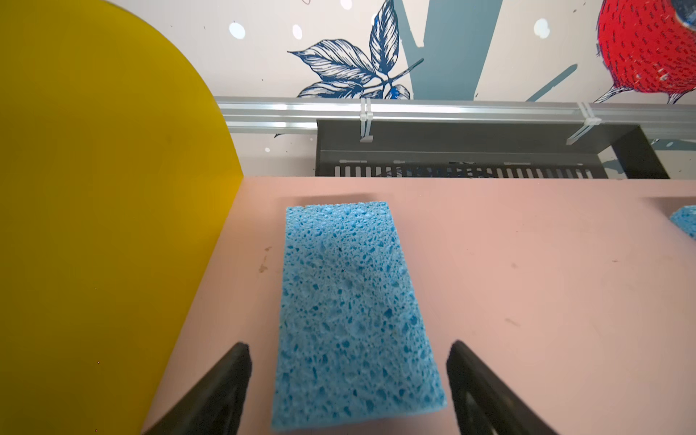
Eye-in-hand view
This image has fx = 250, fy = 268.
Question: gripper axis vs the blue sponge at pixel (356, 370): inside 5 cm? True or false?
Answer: true

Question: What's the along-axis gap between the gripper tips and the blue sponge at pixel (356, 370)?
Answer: About 0.3 in along the axis.

